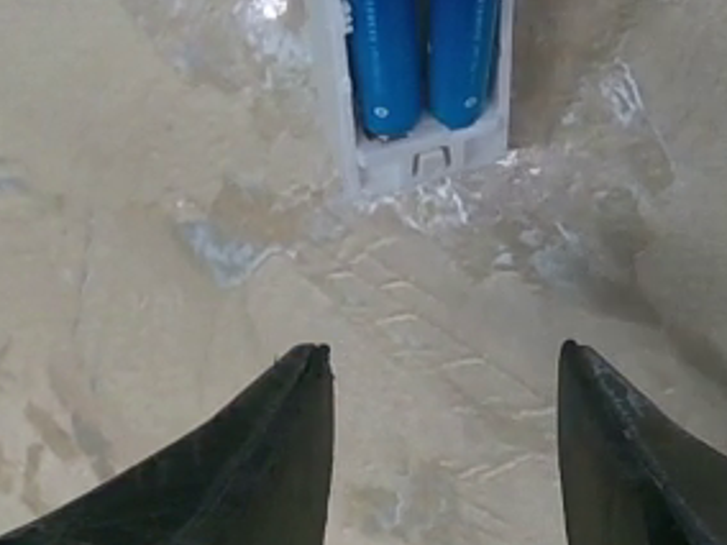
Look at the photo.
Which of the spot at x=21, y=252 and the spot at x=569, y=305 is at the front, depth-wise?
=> spot at x=569, y=305
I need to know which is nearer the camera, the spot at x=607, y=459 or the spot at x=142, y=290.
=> spot at x=607, y=459
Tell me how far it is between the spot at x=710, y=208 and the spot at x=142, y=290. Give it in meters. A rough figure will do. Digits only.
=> 0.13
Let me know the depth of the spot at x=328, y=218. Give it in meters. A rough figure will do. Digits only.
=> 0.21
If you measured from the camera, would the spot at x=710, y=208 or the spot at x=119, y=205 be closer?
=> spot at x=710, y=208
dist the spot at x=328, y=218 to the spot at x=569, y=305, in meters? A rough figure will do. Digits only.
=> 0.05
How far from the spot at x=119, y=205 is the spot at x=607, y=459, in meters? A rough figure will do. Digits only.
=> 0.16
